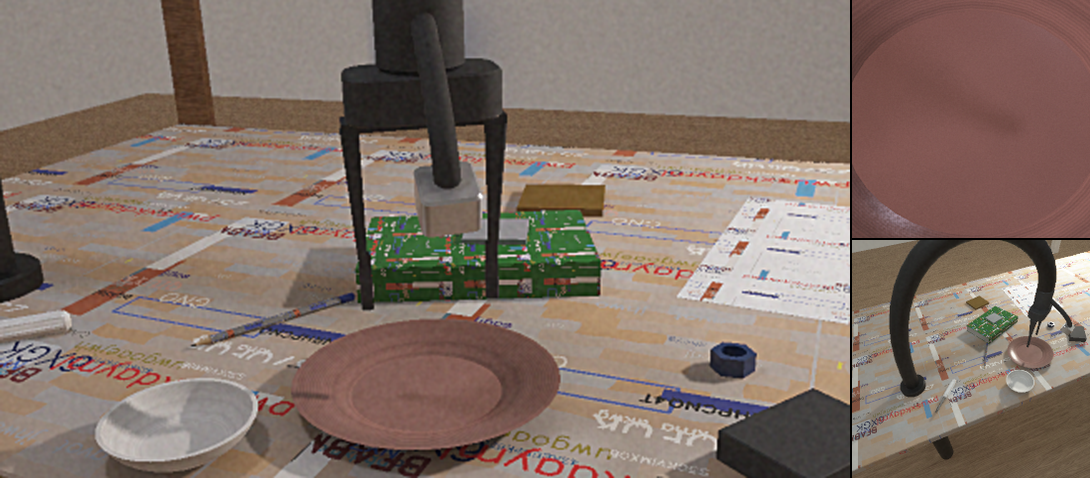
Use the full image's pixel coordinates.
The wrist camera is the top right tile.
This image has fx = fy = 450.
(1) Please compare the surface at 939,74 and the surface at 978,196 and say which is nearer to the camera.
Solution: surface at 939,74
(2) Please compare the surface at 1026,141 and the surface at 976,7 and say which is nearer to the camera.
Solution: surface at 976,7
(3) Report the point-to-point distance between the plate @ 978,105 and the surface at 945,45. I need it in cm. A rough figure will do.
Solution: 3
